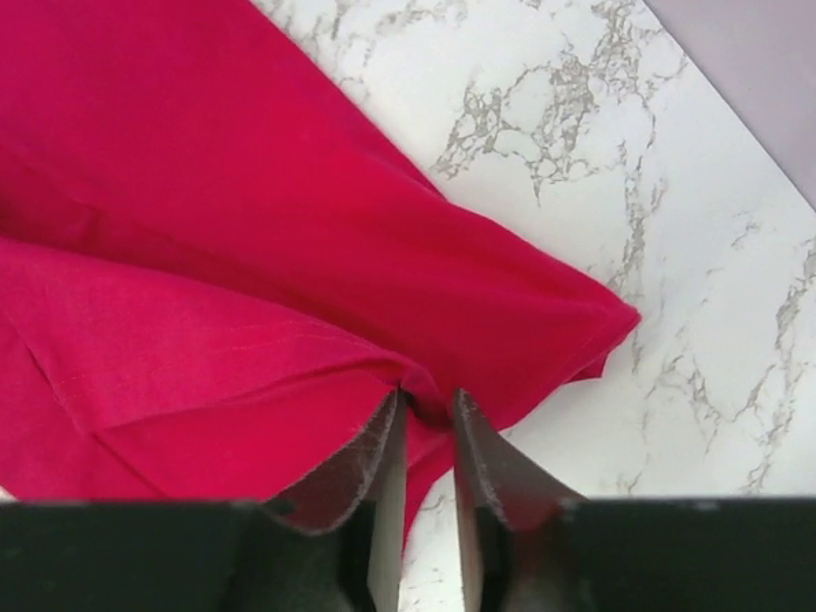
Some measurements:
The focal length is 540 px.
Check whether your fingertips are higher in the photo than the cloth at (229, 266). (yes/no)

no

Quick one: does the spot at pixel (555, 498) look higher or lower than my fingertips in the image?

lower

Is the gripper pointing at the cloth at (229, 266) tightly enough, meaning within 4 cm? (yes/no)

no

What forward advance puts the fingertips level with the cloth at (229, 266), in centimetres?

10.0 cm

